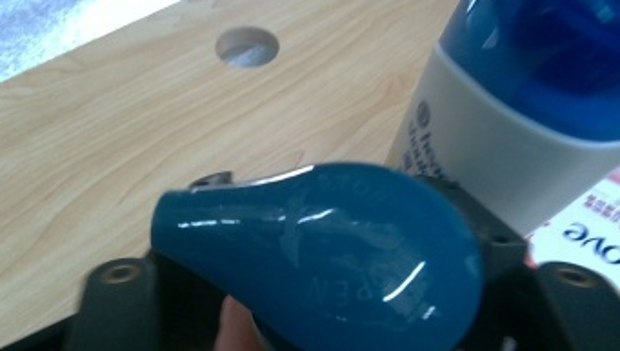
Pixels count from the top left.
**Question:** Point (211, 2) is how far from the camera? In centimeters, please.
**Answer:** 34 cm

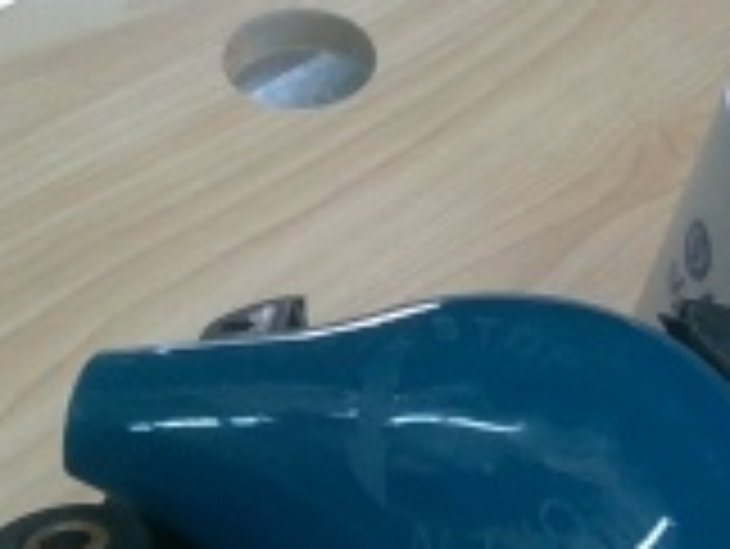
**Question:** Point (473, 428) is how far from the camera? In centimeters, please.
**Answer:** 7 cm

